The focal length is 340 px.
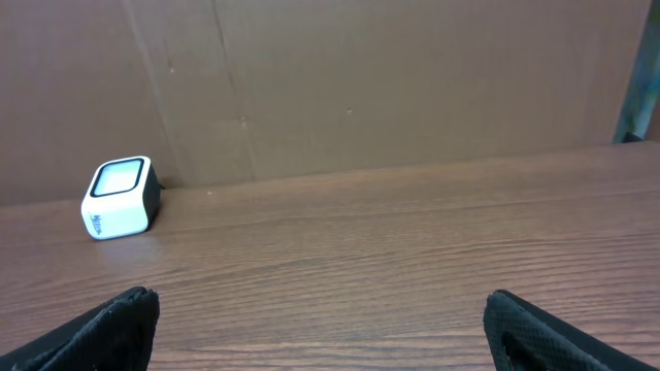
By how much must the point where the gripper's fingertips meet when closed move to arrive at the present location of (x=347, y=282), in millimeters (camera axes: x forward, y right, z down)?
(273, 22, 74)

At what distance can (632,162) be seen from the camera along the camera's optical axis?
21.46 inches

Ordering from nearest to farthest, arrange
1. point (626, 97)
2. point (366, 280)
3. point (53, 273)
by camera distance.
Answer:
point (366, 280)
point (53, 273)
point (626, 97)

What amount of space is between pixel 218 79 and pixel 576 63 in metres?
0.618

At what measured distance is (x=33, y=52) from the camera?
0.561 metres

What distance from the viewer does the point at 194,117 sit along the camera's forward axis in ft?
2.001

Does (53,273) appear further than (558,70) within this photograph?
No

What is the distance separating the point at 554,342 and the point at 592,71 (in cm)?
69.2

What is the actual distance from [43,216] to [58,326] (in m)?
0.369

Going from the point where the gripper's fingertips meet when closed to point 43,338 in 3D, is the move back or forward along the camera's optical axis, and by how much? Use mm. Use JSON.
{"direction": "back", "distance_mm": 30}

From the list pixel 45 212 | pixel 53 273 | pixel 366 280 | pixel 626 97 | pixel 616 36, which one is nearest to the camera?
pixel 366 280

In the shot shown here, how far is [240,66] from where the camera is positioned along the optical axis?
57.0 cm

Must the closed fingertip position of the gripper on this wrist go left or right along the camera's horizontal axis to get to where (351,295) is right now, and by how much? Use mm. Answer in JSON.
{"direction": "right", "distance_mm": 25}

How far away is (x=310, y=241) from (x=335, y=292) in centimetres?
10.4

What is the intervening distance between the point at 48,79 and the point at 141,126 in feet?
0.546

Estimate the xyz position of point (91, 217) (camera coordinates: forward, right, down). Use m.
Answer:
(0.495, -0.352, 0.050)

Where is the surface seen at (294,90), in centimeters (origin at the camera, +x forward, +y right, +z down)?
(58.7, -5.7, -16.5)

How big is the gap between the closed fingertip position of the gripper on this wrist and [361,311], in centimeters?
25.3

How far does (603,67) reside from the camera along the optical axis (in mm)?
571

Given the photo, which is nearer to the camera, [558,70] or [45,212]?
[558,70]

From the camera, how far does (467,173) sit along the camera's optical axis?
57.6cm

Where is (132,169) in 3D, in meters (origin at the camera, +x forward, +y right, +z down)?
(0.551, -0.322, -0.024)

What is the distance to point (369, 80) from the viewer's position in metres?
0.580

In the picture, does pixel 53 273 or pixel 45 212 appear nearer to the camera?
pixel 53 273

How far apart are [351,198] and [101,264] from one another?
371mm

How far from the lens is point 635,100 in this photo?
59.5 cm

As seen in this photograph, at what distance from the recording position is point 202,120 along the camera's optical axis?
61.2 cm
